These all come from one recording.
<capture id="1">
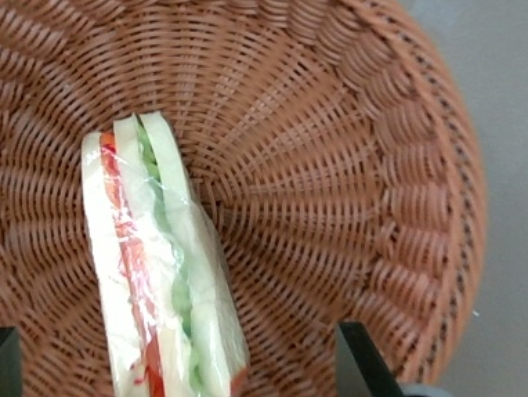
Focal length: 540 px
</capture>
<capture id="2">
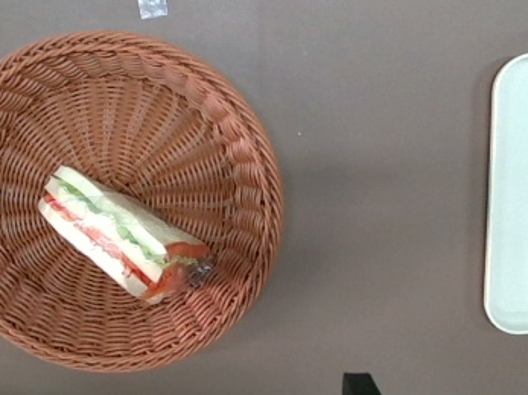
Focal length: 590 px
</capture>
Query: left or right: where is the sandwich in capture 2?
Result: Left.
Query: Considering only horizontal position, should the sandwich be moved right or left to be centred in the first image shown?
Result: Right.
